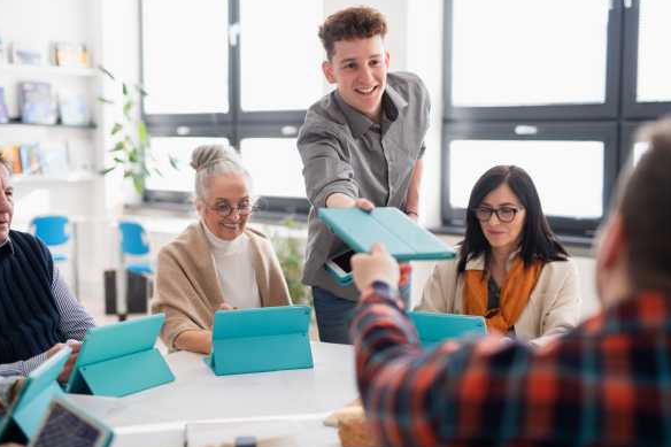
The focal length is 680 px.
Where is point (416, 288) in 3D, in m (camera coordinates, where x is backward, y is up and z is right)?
(-3.70, -0.36, 0.44)

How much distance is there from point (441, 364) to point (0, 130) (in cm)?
539

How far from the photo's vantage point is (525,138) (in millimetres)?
3687

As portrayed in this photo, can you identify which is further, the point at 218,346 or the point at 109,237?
the point at 109,237

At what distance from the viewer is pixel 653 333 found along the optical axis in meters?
0.61

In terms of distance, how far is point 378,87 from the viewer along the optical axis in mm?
2105

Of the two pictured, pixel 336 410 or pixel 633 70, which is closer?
pixel 336 410

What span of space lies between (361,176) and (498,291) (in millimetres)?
607

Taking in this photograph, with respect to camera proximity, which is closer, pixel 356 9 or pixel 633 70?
pixel 356 9

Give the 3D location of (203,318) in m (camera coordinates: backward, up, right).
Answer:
(-2.10, -0.30, -0.41)

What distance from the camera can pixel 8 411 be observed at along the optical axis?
48.5 inches

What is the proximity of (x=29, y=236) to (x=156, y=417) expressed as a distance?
869 millimetres

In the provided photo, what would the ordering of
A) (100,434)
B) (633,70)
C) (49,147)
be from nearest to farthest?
(100,434) → (633,70) → (49,147)

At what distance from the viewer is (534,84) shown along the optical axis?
3.66m

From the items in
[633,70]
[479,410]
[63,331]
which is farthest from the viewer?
[633,70]

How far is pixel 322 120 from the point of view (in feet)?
6.92

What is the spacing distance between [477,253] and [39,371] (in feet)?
4.98

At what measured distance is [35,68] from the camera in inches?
207

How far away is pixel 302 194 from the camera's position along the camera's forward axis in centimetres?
490

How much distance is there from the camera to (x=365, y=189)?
7.15ft

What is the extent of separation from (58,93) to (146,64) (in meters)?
0.79

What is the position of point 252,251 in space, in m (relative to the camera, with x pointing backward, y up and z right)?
(-2.33, -0.09, -0.29)

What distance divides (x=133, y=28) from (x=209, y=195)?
13.7ft
